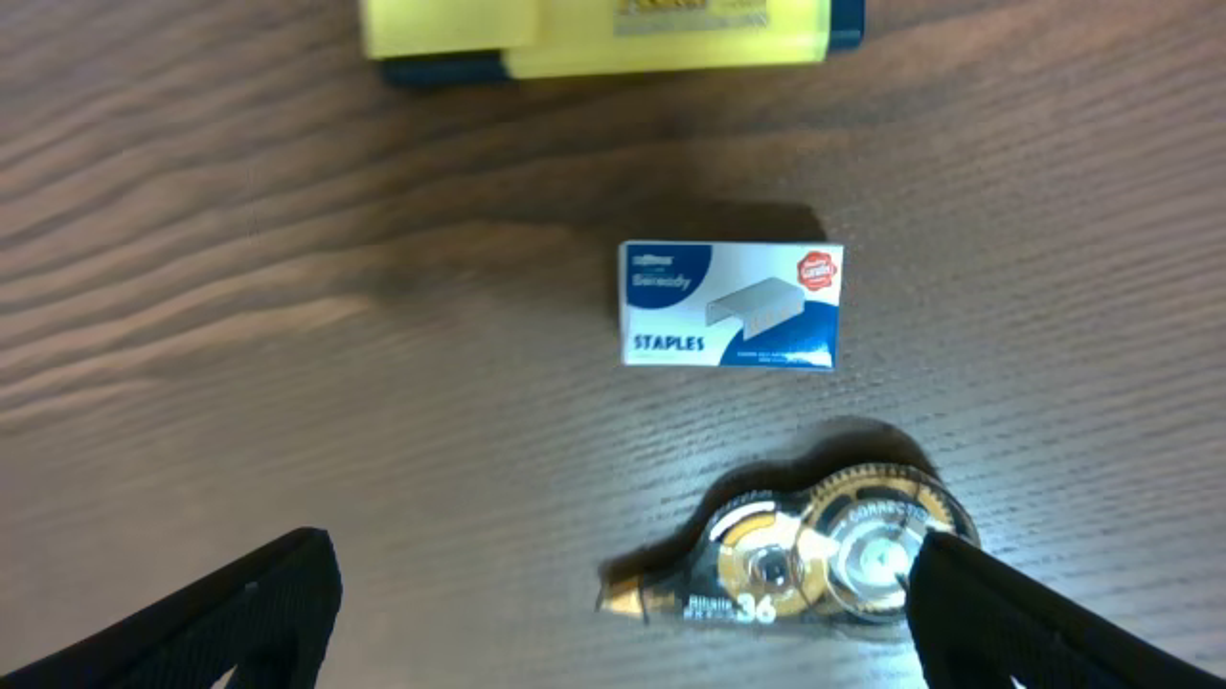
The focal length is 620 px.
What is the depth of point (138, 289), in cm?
18.4
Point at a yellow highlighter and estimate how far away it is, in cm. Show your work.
Pixel: (441, 41)
Edge pixels: (366, 43), (859, 43)
Apparent size = 859 - 366 = 493 px
Physical size: about 11.5 cm
Distance from the camera = focal length * physical size / apparent size = 620 * 11.5 / 493 = 14.5 cm
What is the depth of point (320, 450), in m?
0.185
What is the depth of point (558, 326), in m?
0.170
